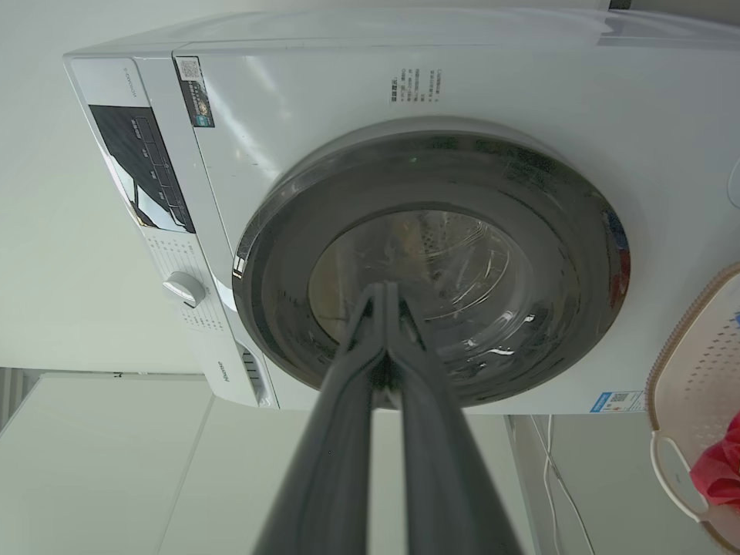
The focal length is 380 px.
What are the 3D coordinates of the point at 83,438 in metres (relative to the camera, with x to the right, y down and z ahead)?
(-1.108, 0.625, 1.473)

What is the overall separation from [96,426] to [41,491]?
270mm

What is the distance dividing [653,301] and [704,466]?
21.2 cm

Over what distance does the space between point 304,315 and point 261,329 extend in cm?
6.0

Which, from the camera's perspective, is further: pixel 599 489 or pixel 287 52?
pixel 599 489

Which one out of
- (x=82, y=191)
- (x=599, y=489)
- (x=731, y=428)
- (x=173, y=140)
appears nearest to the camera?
(x=173, y=140)

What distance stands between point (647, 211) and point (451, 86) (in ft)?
0.914

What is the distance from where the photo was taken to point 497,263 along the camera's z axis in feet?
1.735

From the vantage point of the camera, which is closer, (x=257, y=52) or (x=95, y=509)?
(x=257, y=52)

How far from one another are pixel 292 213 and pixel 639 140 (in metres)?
0.365

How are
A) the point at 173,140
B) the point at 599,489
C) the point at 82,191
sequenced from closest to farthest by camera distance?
the point at 173,140, the point at 599,489, the point at 82,191

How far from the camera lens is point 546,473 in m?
1.253

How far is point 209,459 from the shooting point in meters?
1.381

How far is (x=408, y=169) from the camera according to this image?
1.169 ft

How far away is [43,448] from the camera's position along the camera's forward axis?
1439 mm

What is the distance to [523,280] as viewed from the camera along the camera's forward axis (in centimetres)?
51.1

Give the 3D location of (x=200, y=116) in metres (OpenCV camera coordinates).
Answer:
(-0.171, -0.163, 0.386)

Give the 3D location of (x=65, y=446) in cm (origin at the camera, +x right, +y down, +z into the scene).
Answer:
(-115.5, 64.3, 144.2)

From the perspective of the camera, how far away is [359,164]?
349 millimetres

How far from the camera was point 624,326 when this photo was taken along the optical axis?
551 millimetres

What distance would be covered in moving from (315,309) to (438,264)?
0.186m

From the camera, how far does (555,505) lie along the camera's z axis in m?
1.189
